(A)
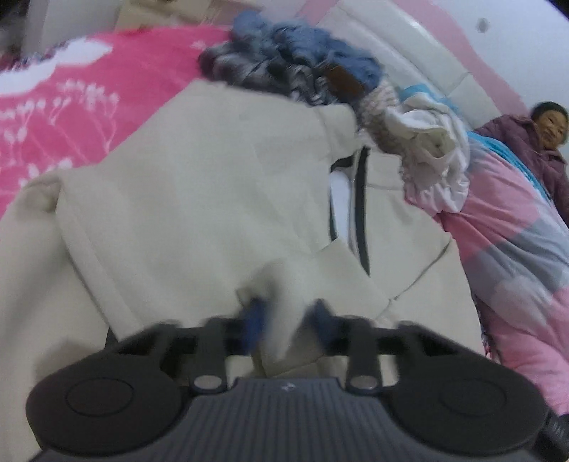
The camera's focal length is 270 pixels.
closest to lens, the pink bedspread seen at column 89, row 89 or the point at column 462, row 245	the pink bedspread seen at column 89, row 89
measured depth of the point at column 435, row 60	797 millimeters
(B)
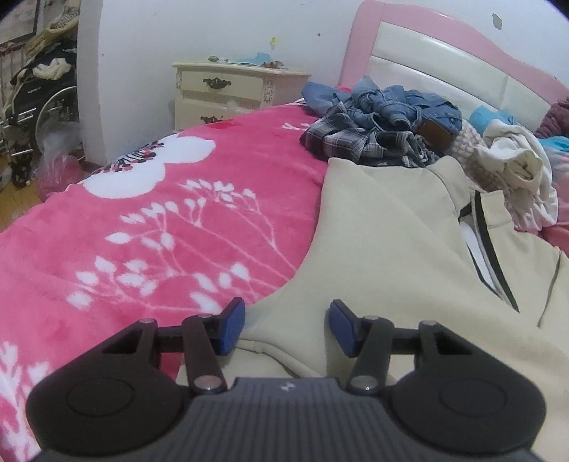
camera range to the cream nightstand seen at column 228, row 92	970 millimeters
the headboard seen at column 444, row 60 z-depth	783 millimeters
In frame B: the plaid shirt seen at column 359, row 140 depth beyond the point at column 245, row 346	184 millimeters
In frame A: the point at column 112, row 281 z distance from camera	121 millimeters
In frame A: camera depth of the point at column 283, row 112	273 millimeters
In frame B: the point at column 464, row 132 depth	364 millimeters
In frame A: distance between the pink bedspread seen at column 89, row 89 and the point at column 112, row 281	214 millimeters
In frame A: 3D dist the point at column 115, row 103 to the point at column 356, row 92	343 millimeters
